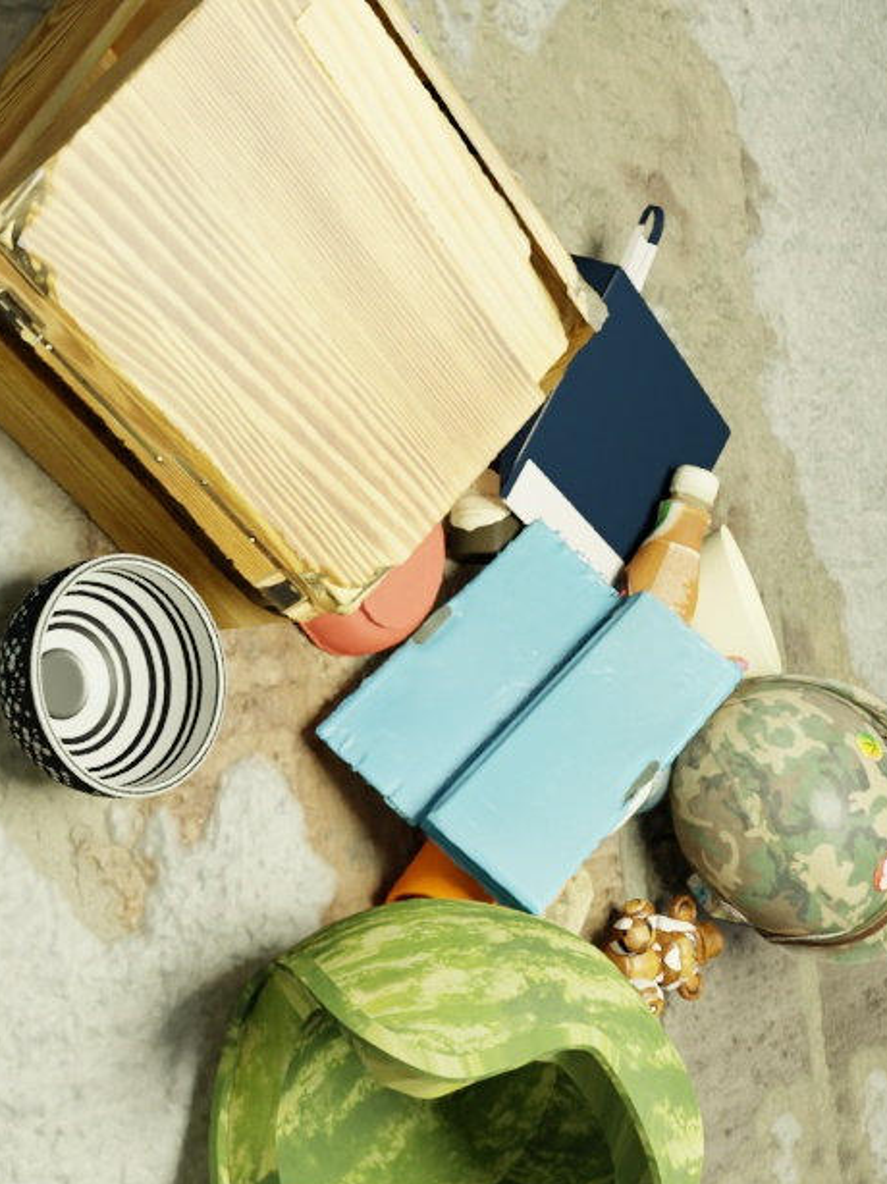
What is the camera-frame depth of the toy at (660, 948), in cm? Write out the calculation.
Opposite edges: (623, 903), (701, 995)
True size across the view: about 8.7 cm
Size in the image = sqrt((701 - 623)^2 + (995 - 903)^2) = 121 px
Focal length: about 1770 px
Distance = focal length * true size / size in the image = 1770 * 8.7 / 121 = 127.3 cm
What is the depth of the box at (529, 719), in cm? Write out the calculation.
Opposite edges: (661, 600), (429, 843)
True size across the view: about 20.5 cm
Size in the image = sqrt((661 - 429)^2 + (843 - 600)^2) = 336 px
Distance = focal length * true size / size in the image = 1770 * 20.5 / 336 = 108.0 cm
